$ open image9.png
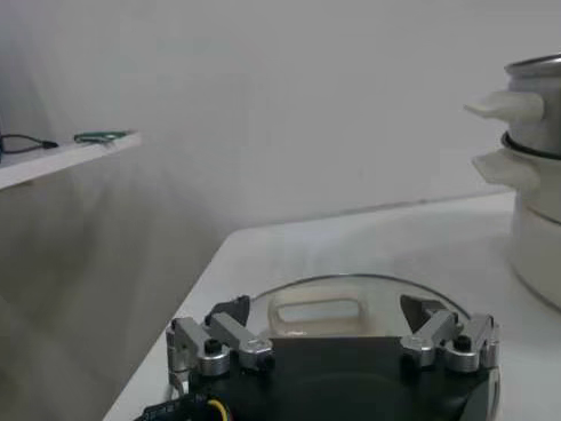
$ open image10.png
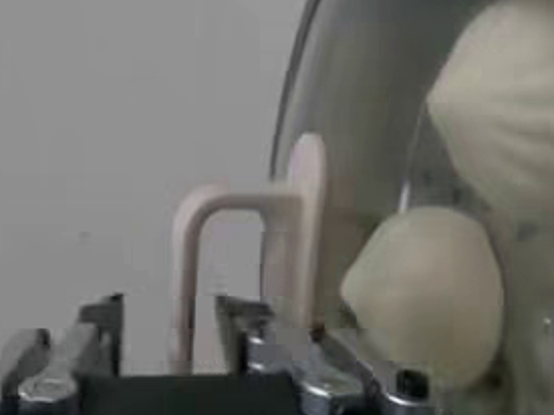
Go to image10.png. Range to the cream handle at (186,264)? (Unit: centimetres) About 24.0cm
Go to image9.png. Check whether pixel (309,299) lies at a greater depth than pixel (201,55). No
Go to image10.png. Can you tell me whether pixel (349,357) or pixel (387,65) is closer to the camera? Pixel (349,357)
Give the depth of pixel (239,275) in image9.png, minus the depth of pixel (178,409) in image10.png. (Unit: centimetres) 37.9cm
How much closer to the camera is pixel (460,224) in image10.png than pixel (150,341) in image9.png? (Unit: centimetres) 56.9cm
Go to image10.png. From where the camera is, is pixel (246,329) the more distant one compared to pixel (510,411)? No
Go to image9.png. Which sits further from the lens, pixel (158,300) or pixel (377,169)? Pixel (158,300)
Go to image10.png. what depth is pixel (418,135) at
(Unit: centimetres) About 33.1cm
